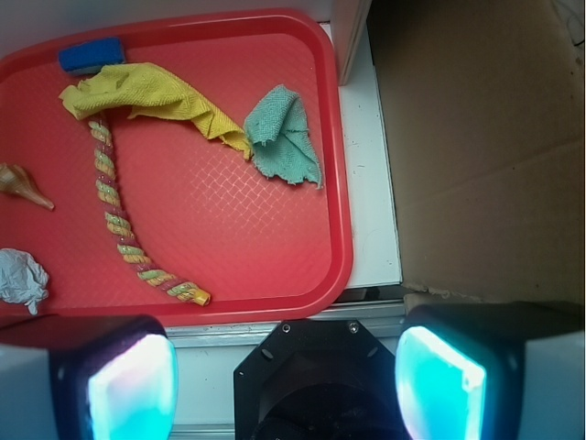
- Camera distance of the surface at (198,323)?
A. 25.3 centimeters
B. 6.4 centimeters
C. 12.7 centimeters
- A.
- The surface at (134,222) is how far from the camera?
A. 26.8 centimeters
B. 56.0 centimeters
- A.
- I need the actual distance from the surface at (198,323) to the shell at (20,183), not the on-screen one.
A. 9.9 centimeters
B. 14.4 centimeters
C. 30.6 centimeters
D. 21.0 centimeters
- D.
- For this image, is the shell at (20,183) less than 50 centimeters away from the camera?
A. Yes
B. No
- A.
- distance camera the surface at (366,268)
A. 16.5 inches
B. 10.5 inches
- B.
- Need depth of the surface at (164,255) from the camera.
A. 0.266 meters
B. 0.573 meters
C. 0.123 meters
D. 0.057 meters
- A.
